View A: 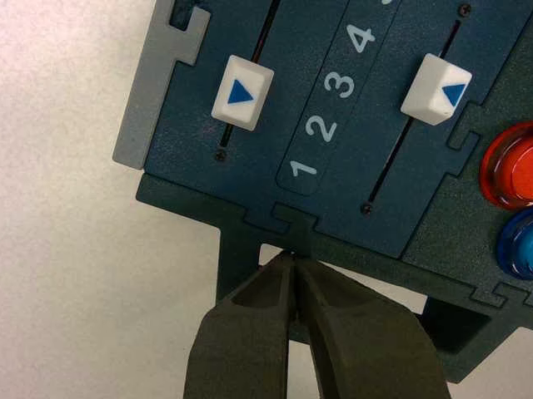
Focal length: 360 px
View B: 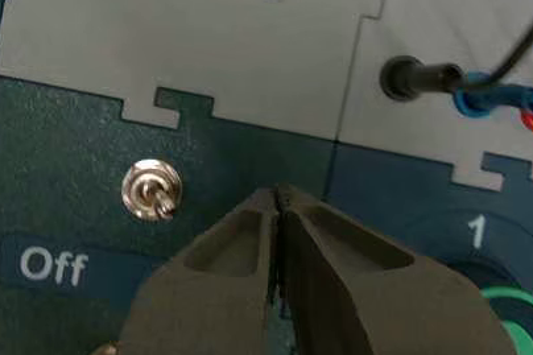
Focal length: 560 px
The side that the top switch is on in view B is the left.
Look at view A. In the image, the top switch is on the right.
